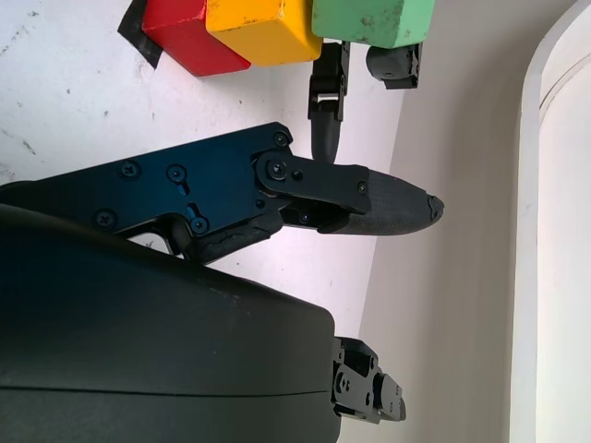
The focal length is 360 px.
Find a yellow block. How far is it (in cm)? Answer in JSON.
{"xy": [268, 31], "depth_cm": 19.0}
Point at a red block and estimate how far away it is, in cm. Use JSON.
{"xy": [173, 22], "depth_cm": 20.1}
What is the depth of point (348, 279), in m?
0.63
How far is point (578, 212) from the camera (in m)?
0.85
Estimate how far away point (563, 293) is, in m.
0.80
